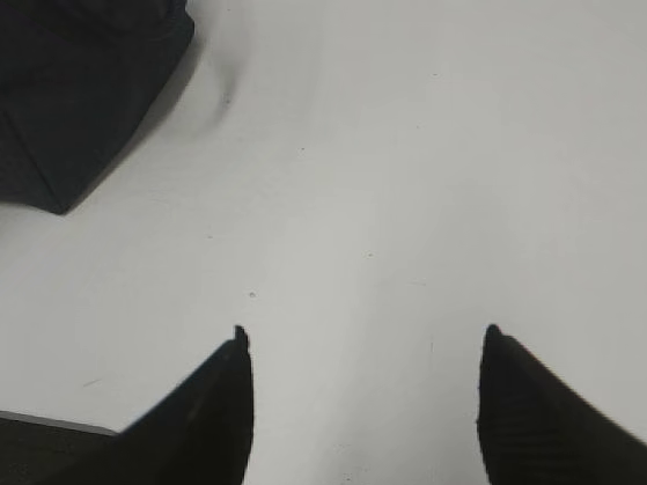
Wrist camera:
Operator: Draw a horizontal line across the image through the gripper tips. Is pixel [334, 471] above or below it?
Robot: Below.
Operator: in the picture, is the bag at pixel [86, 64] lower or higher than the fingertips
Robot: Higher.
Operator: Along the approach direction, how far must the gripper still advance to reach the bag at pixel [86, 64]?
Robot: 30.9 cm.
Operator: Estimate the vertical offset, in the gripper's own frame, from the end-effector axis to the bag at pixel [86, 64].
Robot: Up by 3.2 cm.
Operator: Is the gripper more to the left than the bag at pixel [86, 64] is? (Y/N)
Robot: N.
